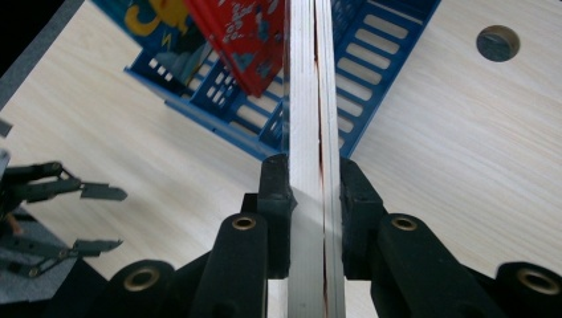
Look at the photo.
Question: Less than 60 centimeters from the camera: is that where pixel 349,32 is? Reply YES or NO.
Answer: YES

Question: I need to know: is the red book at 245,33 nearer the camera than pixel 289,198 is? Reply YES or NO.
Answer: NO

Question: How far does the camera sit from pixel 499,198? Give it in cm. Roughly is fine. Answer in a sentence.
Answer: Pixel 499,198 is at a depth of 32 centimeters.

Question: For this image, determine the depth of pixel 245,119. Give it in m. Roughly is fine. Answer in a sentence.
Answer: In this image, the depth of pixel 245,119 is roughly 0.38 meters.

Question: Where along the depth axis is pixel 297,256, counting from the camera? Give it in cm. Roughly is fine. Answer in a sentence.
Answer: Looking through the camera, pixel 297,256 is about 8 centimeters away.

